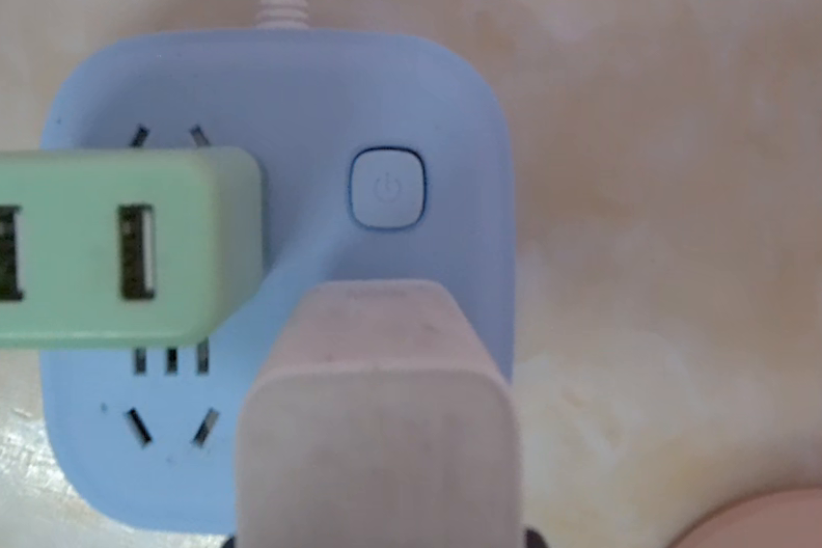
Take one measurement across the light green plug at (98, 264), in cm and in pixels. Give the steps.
True size: about 2.5 cm
Edge pixels: (95, 151), (101, 347)
Apparent size = sqrt((101 - 95)^2 + (347 - 151)^2) = 196 px
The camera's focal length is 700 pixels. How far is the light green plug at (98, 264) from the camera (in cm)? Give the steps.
Depth = focal length * true size / apparent size = 700 * 2.5 / 196 = 8.9 cm
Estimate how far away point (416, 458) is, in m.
0.08
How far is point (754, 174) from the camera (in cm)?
17.1
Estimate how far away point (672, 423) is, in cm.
17.4
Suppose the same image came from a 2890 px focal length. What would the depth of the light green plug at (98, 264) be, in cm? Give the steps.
Depth = focal length * true size / apparent size = 2890 * 2.5 / 196 = 36.9 cm
